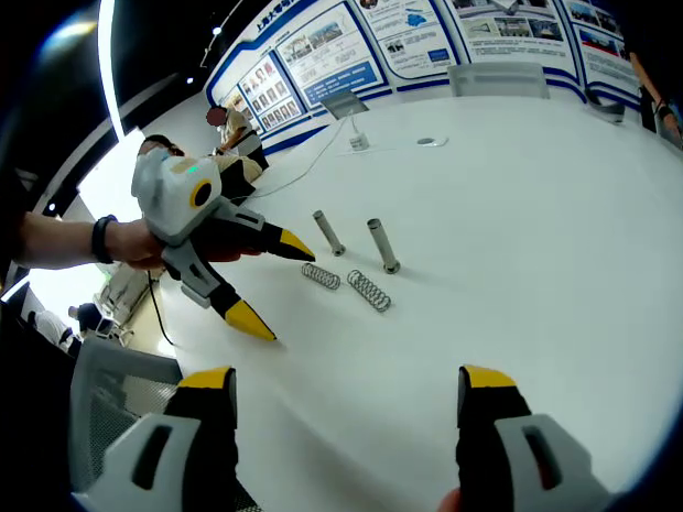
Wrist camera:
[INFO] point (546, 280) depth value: 13.3 cm
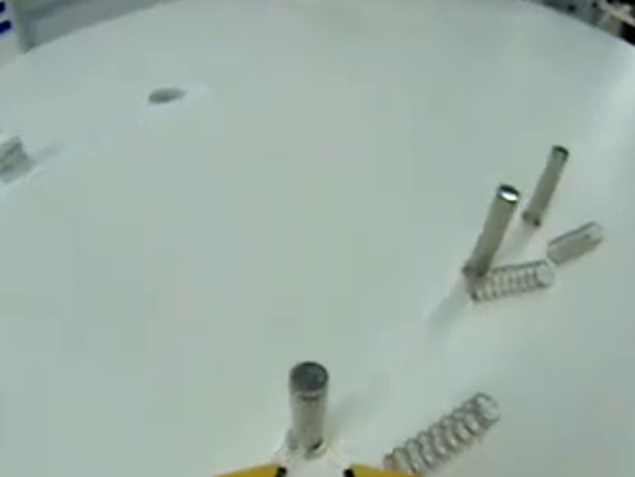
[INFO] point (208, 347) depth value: 18.0 cm
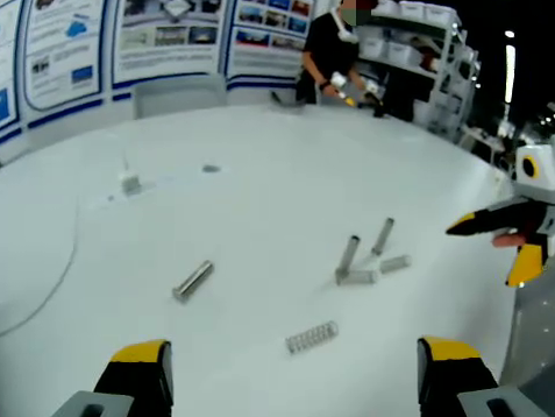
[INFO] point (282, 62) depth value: 230.6 cm
